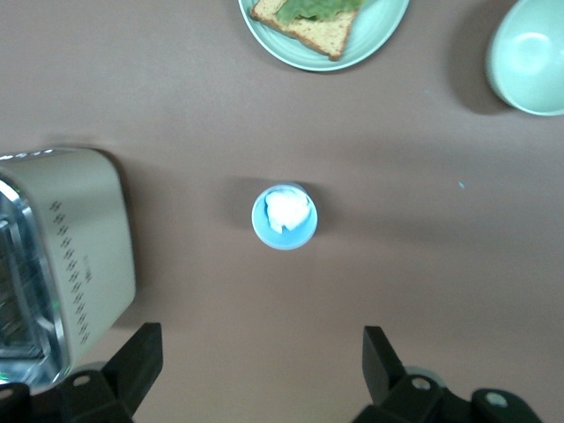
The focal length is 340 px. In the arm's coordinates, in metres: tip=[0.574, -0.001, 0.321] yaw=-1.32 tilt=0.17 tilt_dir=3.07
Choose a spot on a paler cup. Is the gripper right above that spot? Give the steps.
Paler cup: at (284, 216)
Going straight down, the gripper lands at: (288, 207)
Error right in the picture ≈ -0.006 m
Error up in the picture ≈ -0.012 m
Picture right, in the arm's axes = (cos(yaw), sin(yaw)) = (cos(-1.32), sin(-1.32)) = (0.248, -0.969)
Picture up, in the arm's axes = (-sin(yaw), cos(yaw)) = (0.969, 0.248)
Move = error right × picture right + error up × picture up = -0.006 × (0.248, -0.969) + (-0.012) × (0.969, 0.248) = (-0.013, 0.003) m
New position = tip + move = (0.574, -0.001) + (-0.013, 0.003) = (0.561, 0.002) m
Length of the move = √((-0.013)² + 0.003²) = 0.013 m
Lined up (within 0.02 m)? 0.013 < 0.02, so yes
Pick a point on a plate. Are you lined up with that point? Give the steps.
Plate: at (388, 27)
Going straight down, the gripper lands at: (288, 207)
Error right in the picture ≈ 0.119 m
Error up in the picture ≈ 0.212 m
Picture right, in the arm's axes = (cos(yaw), sin(yaw)) = (cos(-1.32), sin(-1.32)) = (0.248, -0.969)
Picture up, in the arm's axes = (-sin(yaw), cos(yaw)) = (0.969, 0.248)
Move = error right × picture right + error up × picture up = 0.119 × (0.248, -0.969) + 0.212 × (0.969, 0.248) = (0.235, -0.063) m
New position = tip + move = (0.574, -0.001) + (0.235, -0.063) = (0.809, -0.064) m
Length of the move = √(0.235² + (-0.063)²) = 0.243 m
Lined up (within 0.02 m)? 0.243 ≥ 0.02, so no
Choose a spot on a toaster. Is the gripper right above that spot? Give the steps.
Toaster: at (53, 264)
Going straight down, the gripper lands at: (288, 207)
Error right in the picture ≈ -0.230 m
Error up in the picture ≈ -0.027 m
Picture right, in the arm's axes = (cos(yaw), sin(yaw)) = (cos(-1.32), sin(-1.32)) = (0.248, -0.969)
Picture up, in the arm's axes = (-sin(yaw), cos(yaw)) = (0.969, 0.248)
Move = error right × picture right + error up × picture up = -0.230 × (0.248, -0.969) + (-0.027) × (0.969, 0.248) = (-0.083, 0.216) m
New position = tip + move = (0.574, -0.001) + (-0.083, 0.216) = (0.491, 0.215) m
Length of the move = √((-0.083)² + 0.216²) = 0.231 m
Lined up (within 0.02 m)? 0.231 ≥ 0.02, so no
